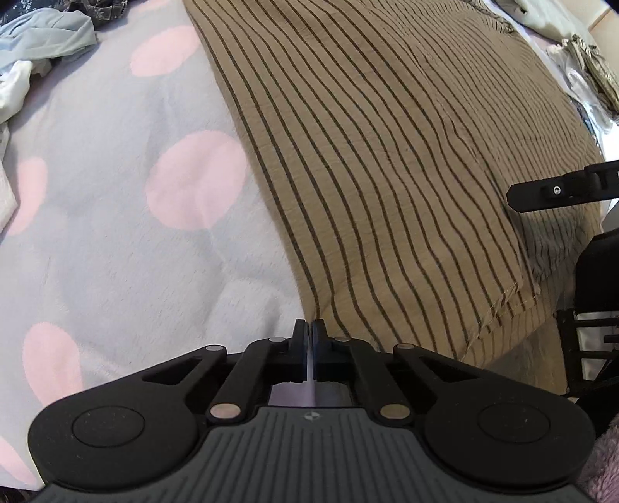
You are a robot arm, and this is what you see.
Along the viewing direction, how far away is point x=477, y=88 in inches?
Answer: 8.5 in
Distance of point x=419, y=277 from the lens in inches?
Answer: 6.9 in
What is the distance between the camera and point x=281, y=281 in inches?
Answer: 6.5 in
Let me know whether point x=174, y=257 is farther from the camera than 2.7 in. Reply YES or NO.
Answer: YES
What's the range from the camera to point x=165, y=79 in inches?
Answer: 7.1 in
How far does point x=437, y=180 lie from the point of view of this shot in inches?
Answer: 7.5 in
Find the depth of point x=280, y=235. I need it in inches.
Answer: 6.6 in
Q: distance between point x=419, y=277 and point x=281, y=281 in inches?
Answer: 3.4 in
